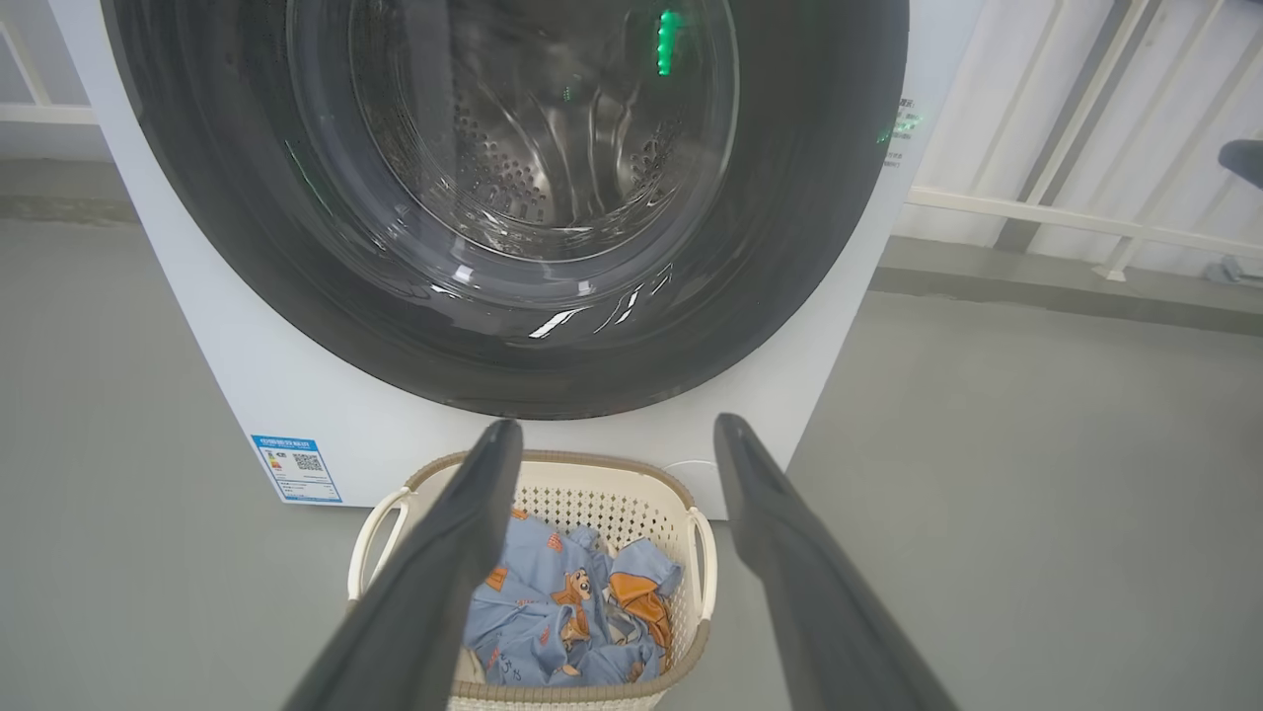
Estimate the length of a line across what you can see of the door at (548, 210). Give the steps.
Physical span ≈ 44.9 cm
Endpoints: (187, 210), (862, 210)
Apparent span = 862 - 187 = 675 px
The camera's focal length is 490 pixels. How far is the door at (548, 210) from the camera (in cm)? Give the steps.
Depth = focal length · physical span / apparent span = 490 · 44.9 / 675 = 32.6 cm
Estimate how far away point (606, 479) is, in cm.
51.9
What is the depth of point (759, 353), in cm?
44.5
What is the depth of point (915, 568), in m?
0.590
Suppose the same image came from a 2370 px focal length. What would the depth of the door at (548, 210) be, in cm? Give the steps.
Depth = focal length · physical span / apparent span = 2370 · 44.9 / 675 = 157.6 cm
